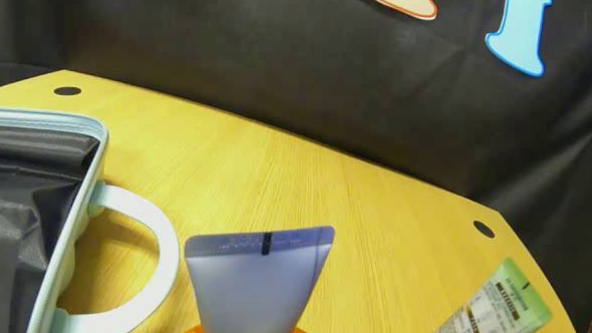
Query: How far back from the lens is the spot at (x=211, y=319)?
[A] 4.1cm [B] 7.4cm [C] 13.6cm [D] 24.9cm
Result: [B] 7.4cm
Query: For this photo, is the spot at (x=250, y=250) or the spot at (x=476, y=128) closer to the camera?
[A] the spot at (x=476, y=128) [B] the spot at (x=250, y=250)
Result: [B] the spot at (x=250, y=250)
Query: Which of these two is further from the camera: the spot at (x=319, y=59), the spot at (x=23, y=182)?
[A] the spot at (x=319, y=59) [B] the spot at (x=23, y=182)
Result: [A] the spot at (x=319, y=59)
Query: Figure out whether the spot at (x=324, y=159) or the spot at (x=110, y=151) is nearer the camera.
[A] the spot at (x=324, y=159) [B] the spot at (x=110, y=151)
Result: [B] the spot at (x=110, y=151)
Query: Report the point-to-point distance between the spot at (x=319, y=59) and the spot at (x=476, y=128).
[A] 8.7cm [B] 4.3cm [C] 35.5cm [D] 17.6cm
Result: [C] 35.5cm
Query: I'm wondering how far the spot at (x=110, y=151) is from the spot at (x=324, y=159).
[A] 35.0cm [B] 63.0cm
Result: [A] 35.0cm
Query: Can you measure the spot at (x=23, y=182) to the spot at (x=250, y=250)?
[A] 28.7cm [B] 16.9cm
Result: [A] 28.7cm
